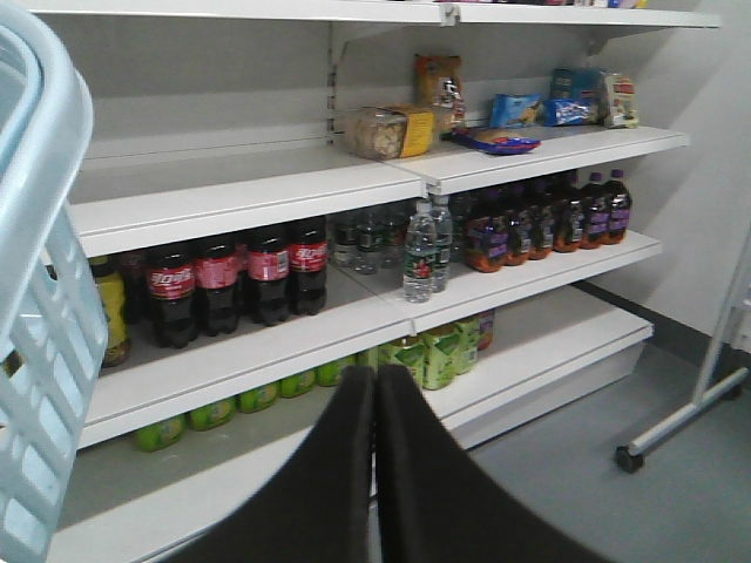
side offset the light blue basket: left 0.108 m
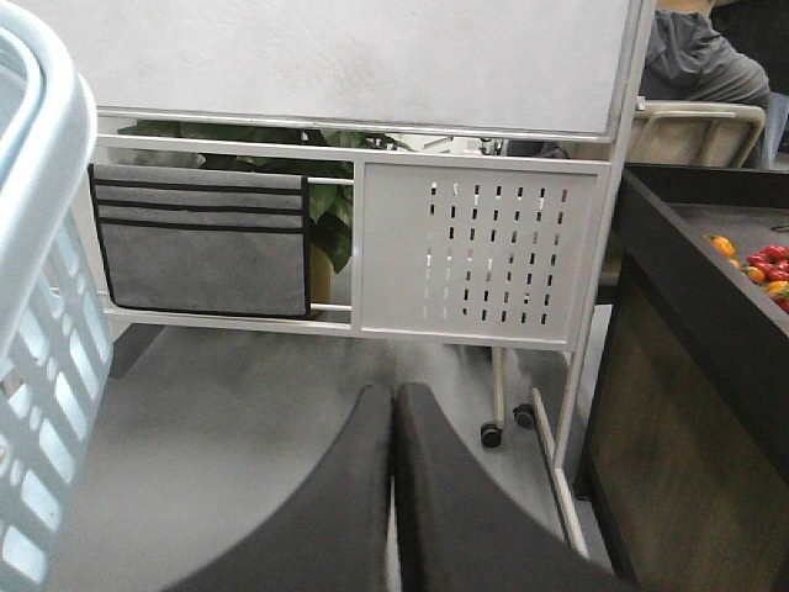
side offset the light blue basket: left 0.115 m
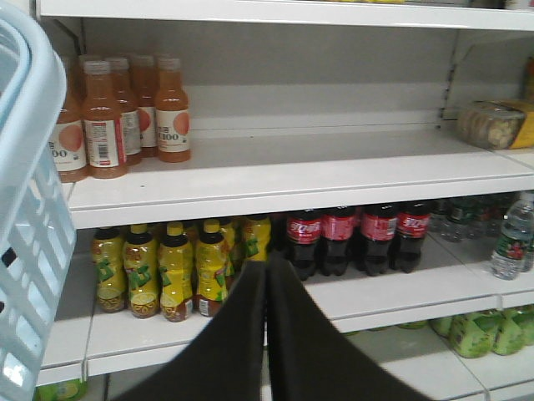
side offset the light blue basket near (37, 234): left 0.110 m
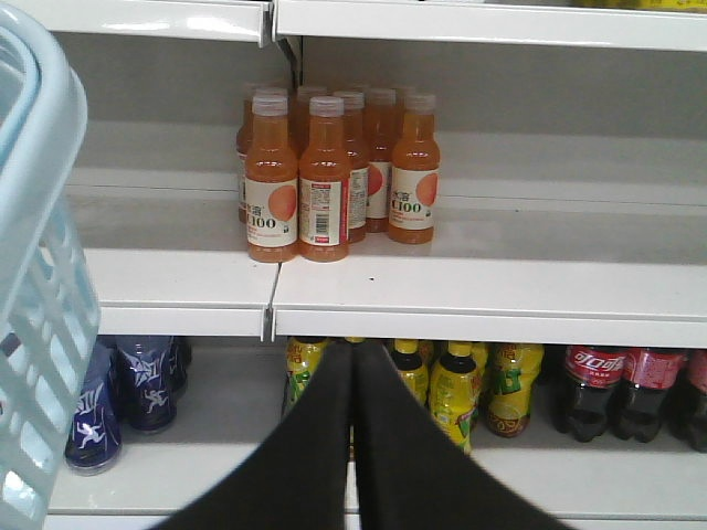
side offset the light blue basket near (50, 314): left 0.113 m
